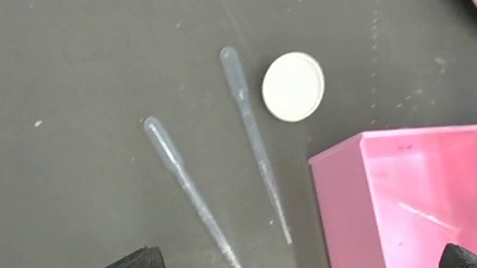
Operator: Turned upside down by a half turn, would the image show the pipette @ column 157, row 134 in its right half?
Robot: yes
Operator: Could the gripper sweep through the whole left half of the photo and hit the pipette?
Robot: yes
